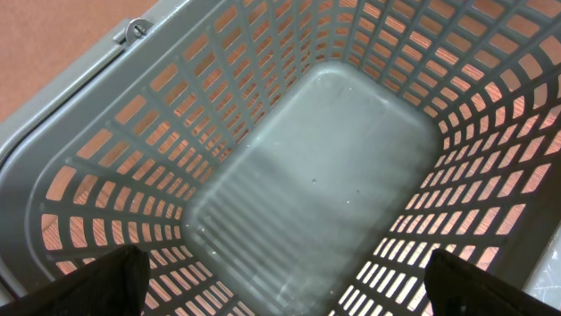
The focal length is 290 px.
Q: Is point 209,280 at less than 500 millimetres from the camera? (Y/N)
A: Y
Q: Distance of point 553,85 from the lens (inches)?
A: Around 9.1 inches
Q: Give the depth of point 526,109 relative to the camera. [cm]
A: Around 25.4 centimetres
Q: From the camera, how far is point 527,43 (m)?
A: Around 0.234 metres
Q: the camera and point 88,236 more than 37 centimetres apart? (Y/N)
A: N
